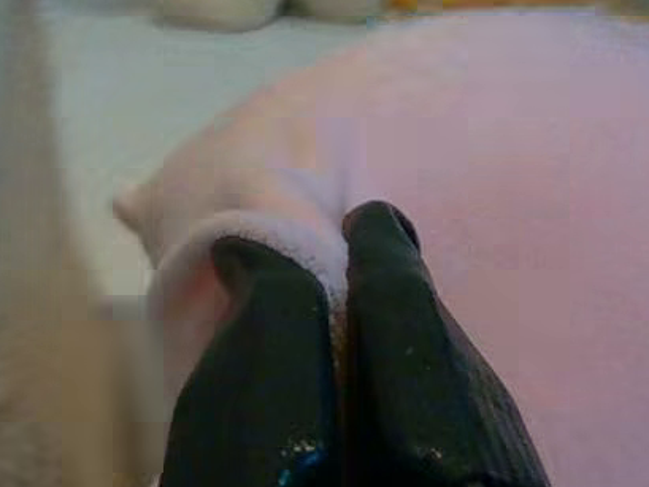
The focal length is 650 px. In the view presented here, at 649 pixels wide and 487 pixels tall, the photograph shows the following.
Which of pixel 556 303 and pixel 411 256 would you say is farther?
pixel 556 303

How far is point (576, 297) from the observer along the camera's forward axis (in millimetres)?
109

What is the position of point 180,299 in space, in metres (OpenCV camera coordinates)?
(-0.023, 0.009, 0.103)

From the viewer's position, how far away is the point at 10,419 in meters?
0.335

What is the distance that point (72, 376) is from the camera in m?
0.411

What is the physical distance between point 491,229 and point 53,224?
1.742 ft

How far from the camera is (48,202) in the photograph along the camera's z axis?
60.4 centimetres

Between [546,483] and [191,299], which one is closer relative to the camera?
[546,483]

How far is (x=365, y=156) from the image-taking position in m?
0.124

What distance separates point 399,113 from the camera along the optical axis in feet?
0.441

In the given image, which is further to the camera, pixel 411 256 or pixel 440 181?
pixel 440 181

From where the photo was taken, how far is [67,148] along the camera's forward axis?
72.8 cm

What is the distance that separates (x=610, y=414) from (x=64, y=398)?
1.176 ft

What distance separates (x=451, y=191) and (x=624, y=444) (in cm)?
5.0

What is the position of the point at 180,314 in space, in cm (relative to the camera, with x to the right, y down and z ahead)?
(-2.3, 1.1, 10.4)

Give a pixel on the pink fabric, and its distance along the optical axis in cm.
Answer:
[551, 259], 11.4 cm

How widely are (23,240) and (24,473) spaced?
244 millimetres

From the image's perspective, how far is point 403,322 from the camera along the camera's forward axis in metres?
0.070
